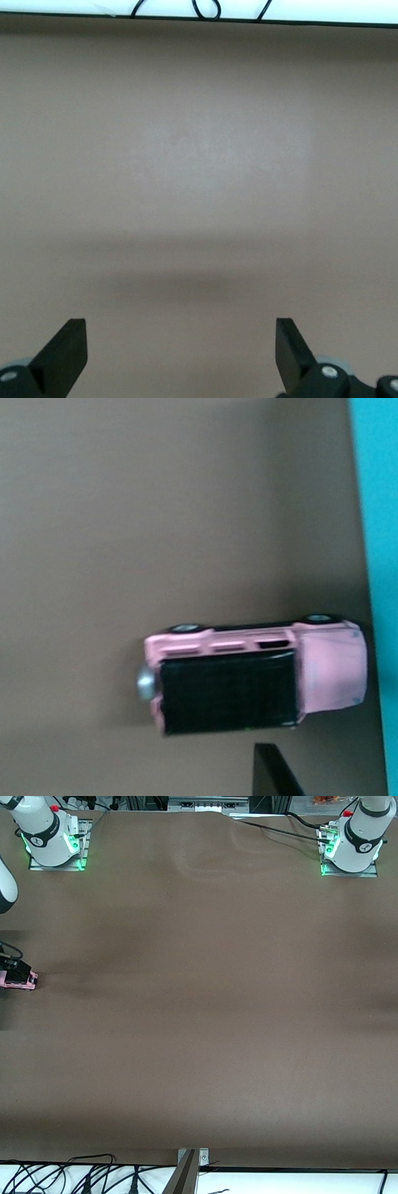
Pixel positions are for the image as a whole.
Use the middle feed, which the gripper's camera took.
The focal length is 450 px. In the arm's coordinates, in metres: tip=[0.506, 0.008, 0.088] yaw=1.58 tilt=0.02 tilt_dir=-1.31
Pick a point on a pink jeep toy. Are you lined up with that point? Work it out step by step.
Pink jeep toy: pixel (255, 675)
Going straight down, the gripper lands at: (137, 684)
Offset right in the image: about 0.052 m
Offset up in the image: about 0.020 m
Image right, in the arm's axes = (cos(yaw), sin(yaw)) = (cos(1.58), sin(1.58)) = (-0.009, 1.000)
Image up, in the arm's axes = (-sin(yaw), cos(yaw)) = (-1.000, -0.009)
Move = offset right * image right + offset up * image up = 0.052 * (-0.009, 1.000) + 0.020 * (-1.000, -0.009) = (-0.020, 0.052) m
Target = tip + move = (0.506, 0.008) + (-0.020, 0.052) = (0.486, 0.060) m
Distance to move = sqrt((-0.020)^2 + 0.052^2) = 0.056 m
Lined up (within 0.02 m)? 0.056 >= 0.02, so no
